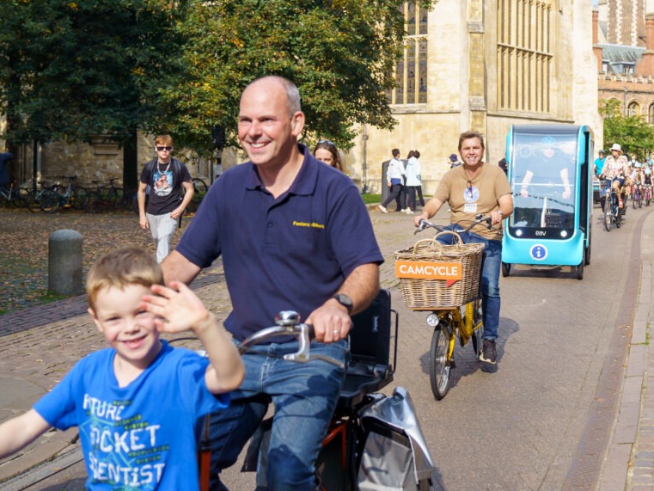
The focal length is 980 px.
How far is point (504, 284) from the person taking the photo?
545 inches

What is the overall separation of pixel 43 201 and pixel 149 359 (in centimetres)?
2928

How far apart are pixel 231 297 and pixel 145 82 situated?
2587 centimetres

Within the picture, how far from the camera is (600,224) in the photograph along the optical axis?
25553 millimetres

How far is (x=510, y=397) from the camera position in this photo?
7172 mm

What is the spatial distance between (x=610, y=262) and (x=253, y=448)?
47.1 ft

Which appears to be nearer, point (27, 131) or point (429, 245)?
point (429, 245)

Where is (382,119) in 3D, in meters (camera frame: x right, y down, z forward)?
(1.72, -3.95, 30.67)

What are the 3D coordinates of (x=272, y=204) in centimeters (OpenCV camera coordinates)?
(-18, -14, 325)

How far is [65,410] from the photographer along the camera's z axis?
8.48 ft

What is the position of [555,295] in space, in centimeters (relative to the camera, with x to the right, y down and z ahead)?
(297, 65, 1266)

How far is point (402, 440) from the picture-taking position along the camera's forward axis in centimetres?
343

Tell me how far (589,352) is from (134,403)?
7051mm

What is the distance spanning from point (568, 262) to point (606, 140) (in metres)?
60.9

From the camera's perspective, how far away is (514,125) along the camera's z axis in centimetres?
1458

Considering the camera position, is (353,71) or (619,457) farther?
(353,71)

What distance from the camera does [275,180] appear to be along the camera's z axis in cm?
331

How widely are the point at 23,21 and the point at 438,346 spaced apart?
2408 cm

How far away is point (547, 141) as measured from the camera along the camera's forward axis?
14.4 metres

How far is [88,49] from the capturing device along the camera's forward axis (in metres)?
28.5

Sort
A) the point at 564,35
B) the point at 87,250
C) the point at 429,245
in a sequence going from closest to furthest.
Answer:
1. the point at 429,245
2. the point at 87,250
3. the point at 564,35

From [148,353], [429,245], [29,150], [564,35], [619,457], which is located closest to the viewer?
[148,353]

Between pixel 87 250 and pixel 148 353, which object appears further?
pixel 87 250
